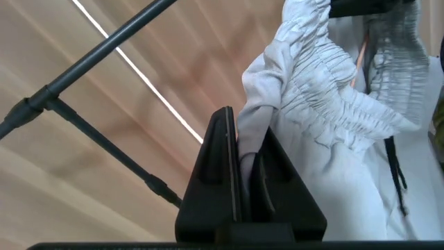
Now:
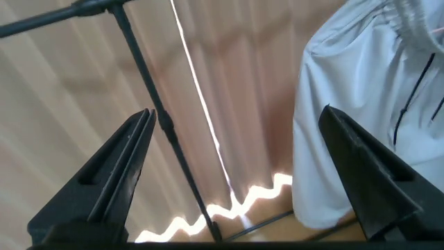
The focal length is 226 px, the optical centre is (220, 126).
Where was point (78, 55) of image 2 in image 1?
[55, 142]
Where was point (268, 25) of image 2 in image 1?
[232, 36]
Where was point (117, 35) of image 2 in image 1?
[84, 109]
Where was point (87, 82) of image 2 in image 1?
[75, 163]
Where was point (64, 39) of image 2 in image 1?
[36, 132]
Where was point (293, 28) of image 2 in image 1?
[261, 28]
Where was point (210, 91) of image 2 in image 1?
[199, 124]
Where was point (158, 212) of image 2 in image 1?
out of view
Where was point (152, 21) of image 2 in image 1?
[113, 81]
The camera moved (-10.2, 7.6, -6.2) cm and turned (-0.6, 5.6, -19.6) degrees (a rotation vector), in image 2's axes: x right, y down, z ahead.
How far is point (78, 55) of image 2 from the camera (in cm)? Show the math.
Match in image 1: (55, 142)
Lens distortion: small
Corrected for the turn = (55, 142) rotated by (0.6, -5.6, 19.6) degrees = (24, 76)
Parallax in x = 24 − 78 = -54 px
Pixels from centre = 24 − 220 = -196 px
Depth = (focal length × move right − pixels from centre × move ahead) ÷ parallax = (226 × (-10.2) − (-196) × (-6.2)) ÷ (-54) = (-2305.2 − 1215.2) ÷ (-54) = -3520.4 ÷ (-54) = 65.2 cm
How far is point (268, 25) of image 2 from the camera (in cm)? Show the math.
Match in image 1: (232, 36)
Lens distortion: small
Corrected for the turn = (232, 36) rotated by (0.6, -5.6, 19.6) degrees = (240, 39)
Parallax in x = 240 − 268 = -28 px
Pixels from centre = 240 − 220 = 20 px
Depth = (focal length × move right − pixels from centre × move ahead) ÷ parallax = (226 × (-10.2) − 20 × (-6.2)) ÷ (-28) = (-2305.2 − (-124)) ÷ (-28) = -2181.2 ÷ (-28) = 77.9 cm
